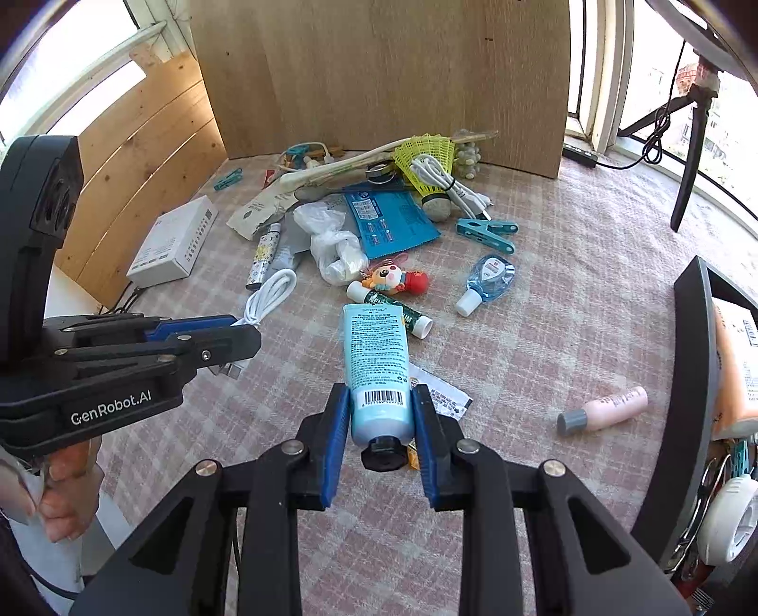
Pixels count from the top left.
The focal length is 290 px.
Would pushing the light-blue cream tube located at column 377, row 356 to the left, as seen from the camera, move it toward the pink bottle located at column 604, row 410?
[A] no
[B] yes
A
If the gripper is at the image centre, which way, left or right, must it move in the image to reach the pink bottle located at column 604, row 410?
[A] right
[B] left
A
